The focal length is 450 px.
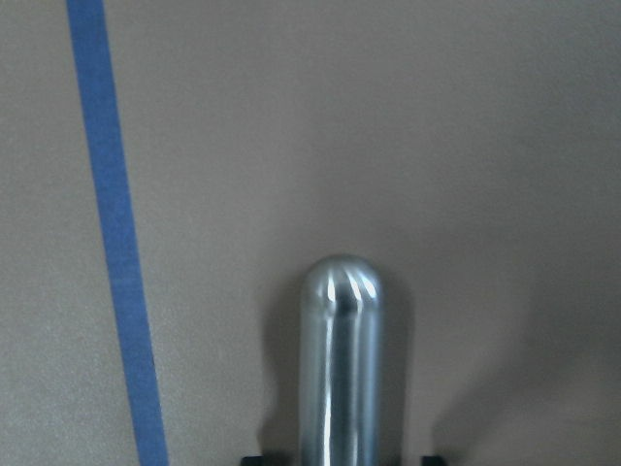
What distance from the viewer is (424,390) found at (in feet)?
0.489

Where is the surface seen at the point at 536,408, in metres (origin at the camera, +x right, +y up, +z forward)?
(0.076, -0.058, 0.152)

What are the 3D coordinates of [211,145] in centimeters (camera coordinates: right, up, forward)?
(-2.8, 2.6, 12.9)

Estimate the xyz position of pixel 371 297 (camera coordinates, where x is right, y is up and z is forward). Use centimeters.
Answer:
(1.8, -1.9, 13.6)

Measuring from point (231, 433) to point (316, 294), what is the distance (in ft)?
0.192

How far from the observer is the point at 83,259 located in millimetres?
136

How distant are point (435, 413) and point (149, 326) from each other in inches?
3.84

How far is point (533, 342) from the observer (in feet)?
0.479

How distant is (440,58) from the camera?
12.5 centimetres

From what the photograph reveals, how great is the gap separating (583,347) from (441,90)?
9.5 cm

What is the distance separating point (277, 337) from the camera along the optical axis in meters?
0.143

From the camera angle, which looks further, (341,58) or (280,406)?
(280,406)

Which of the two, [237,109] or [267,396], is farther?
[267,396]

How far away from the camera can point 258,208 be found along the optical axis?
0.133m

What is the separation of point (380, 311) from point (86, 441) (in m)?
0.107

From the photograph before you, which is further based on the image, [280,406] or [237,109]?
[280,406]

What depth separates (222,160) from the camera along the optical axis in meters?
0.130

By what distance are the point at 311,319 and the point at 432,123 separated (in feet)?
0.221

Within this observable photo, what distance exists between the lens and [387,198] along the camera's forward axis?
0.134 meters

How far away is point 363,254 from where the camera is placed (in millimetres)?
137

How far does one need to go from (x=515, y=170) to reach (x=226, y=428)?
0.123 m
